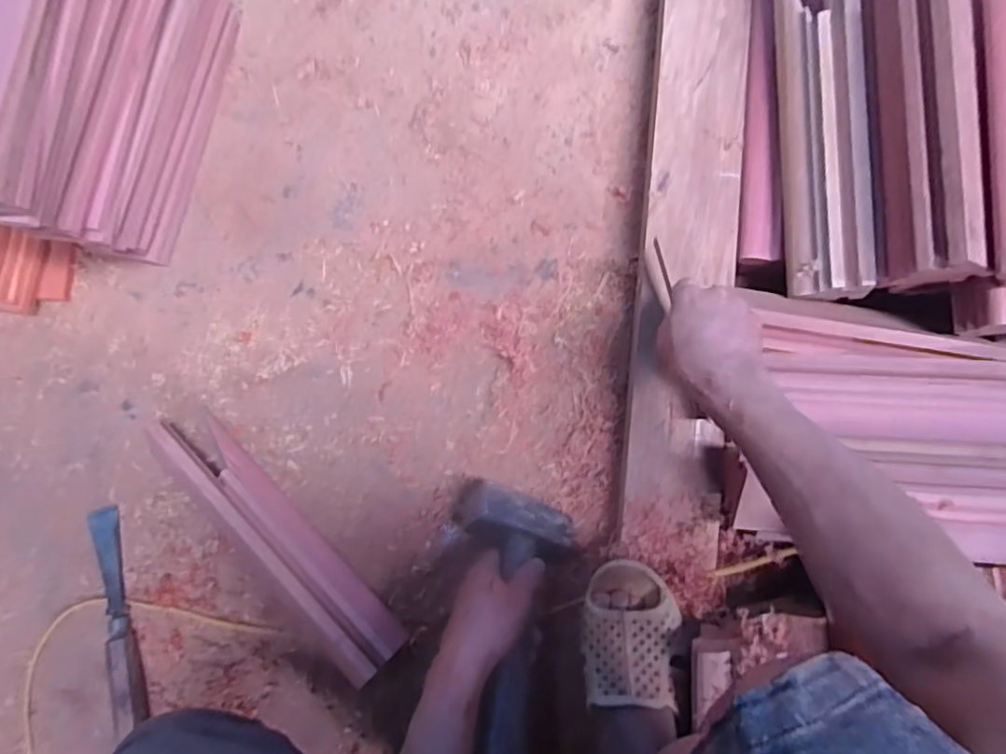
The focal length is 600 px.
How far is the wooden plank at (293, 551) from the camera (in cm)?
67.9
